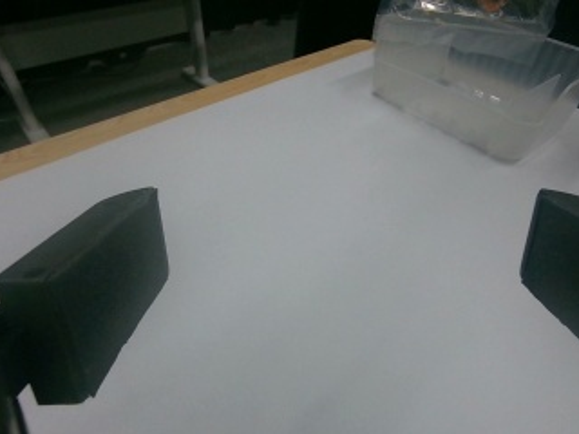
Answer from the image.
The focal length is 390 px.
From the viewpoint of this photo, pixel (x=31, y=286) is 6 cm away.
From the viewpoint of this photo, pixel (x=152, y=85) is 192 cm away.
The camera is separated from pixel (x=80, y=288) by 7 cm.
Measured from the camera, pixel (x=167, y=389) is 23 cm away.
